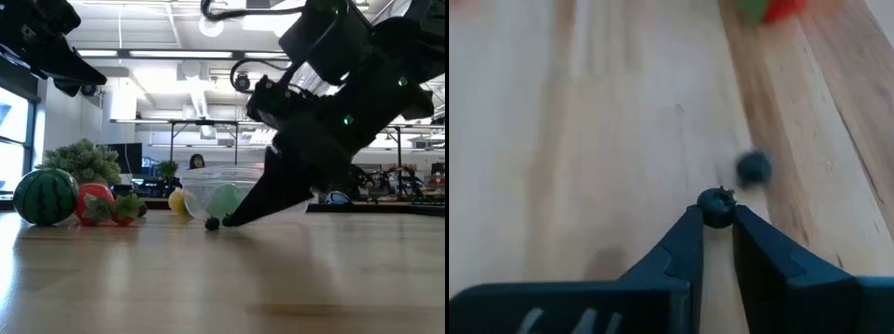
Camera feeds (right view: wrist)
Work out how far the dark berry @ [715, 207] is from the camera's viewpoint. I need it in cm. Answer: 10.5 centimetres
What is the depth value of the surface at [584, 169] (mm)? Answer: 134 millimetres
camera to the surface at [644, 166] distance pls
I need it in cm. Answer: 13.2 centimetres
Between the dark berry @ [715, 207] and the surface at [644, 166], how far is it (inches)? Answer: 1.6 inches
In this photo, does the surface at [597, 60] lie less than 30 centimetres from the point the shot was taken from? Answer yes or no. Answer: Yes
